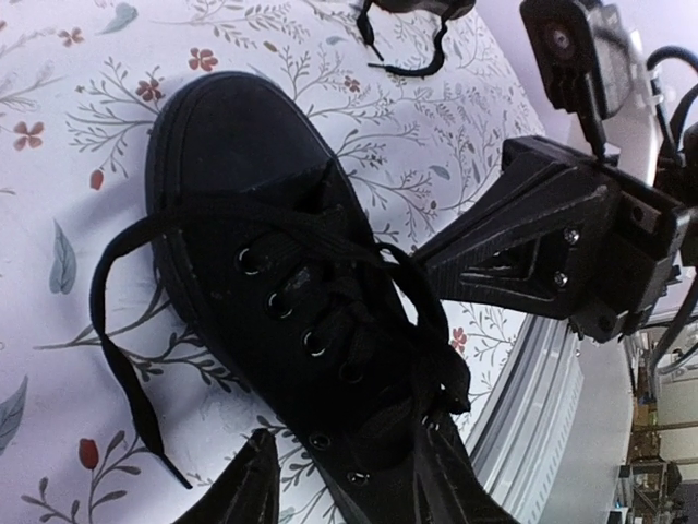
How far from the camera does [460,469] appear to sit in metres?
0.070

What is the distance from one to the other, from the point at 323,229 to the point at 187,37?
0.132 meters

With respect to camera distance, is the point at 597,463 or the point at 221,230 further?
the point at 597,463

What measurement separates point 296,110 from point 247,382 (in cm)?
10.1

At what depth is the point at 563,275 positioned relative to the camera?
0.452 ft

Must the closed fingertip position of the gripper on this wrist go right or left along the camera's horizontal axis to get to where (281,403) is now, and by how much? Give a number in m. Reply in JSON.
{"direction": "left", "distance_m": 0.021}

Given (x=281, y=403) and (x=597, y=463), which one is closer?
(x=281, y=403)

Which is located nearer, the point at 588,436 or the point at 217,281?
the point at 217,281

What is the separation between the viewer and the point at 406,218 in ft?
0.757

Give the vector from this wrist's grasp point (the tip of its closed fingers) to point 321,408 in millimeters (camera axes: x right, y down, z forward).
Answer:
(-8, -3, 18)

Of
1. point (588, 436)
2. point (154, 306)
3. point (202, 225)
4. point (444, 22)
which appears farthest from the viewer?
point (588, 436)

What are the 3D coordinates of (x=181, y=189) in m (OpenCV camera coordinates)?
(-0.050, -0.020, 0.104)

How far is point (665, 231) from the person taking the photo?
4.31 inches

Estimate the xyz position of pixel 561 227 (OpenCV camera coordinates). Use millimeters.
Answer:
(81, -11, 124)

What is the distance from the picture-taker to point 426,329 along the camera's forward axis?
13.4cm

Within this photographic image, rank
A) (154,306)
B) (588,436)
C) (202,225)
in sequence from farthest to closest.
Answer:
(588,436) > (154,306) > (202,225)

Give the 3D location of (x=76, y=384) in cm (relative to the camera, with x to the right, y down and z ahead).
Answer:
(-9.2, 4.4, 9.9)

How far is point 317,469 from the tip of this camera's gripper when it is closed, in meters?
0.072

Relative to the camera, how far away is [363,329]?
0.400 ft

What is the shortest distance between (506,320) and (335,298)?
0.722 ft

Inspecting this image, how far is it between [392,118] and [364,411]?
201 millimetres

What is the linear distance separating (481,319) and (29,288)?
270 mm

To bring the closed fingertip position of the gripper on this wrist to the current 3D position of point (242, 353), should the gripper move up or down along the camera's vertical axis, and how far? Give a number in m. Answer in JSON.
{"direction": "up", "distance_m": 0.022}

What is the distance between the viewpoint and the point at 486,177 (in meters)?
0.327

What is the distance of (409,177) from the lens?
24.4 centimetres

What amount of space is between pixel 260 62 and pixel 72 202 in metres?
0.126

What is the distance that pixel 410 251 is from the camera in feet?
0.742
